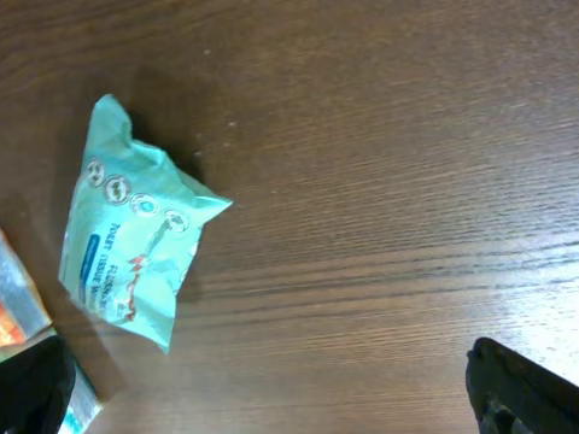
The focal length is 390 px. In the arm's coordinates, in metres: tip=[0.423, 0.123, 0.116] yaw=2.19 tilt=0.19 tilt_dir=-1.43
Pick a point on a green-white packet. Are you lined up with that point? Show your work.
Green-white packet: pixel (144, 206)
Where the gripper would land: (305, 205)
Offset right in the image ≈ -0.073 m
Offset up in the image ≈ 0.006 m
Image right, in the arm's axes = (cos(yaw), sin(yaw)) = (cos(2.19), sin(2.19)) = (-0.580, 0.814)
Image up, in the arm's axes = (-sin(yaw), cos(yaw)) = (-0.814, -0.580)
Move = offset right × image right + offset up × image up = -0.073 × (-0.580, 0.814) + 0.006 × (-0.814, -0.580) = (0.037, -0.063) m
New position = tip + move = (0.423, 0.123) + (0.037, -0.063) = (0.460, 0.060) m
Length of the move = √(0.037² + (-0.063)²) = 0.073 m
Lined up (within 0.02 m)? 0.073 ≥ 0.02, so no
